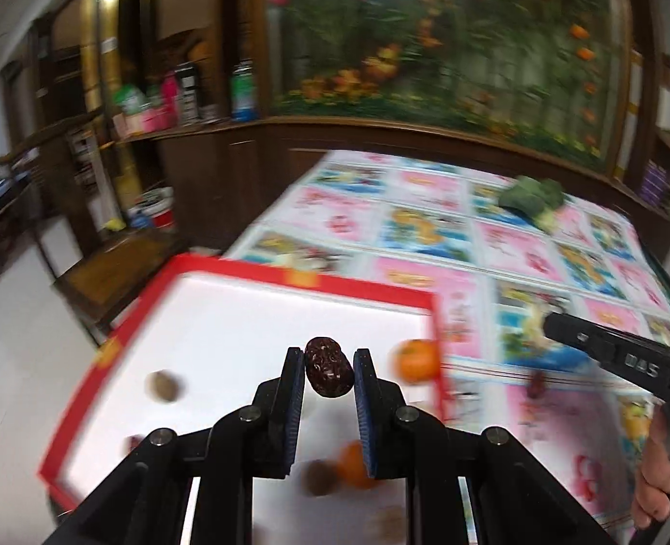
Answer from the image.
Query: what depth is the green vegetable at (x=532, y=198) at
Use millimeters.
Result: Roughly 426 millimeters.
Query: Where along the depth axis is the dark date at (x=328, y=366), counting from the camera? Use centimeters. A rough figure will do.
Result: I'd say 12 centimeters.
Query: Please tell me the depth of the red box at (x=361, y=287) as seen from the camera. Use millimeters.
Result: Roughly 271 millimeters.
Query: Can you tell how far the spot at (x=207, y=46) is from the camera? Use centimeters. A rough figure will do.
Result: That's 112 centimeters.
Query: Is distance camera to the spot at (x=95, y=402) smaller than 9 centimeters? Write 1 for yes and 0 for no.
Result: 0
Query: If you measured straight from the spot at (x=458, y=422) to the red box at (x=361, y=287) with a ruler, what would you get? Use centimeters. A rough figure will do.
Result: About 14 centimeters apart.
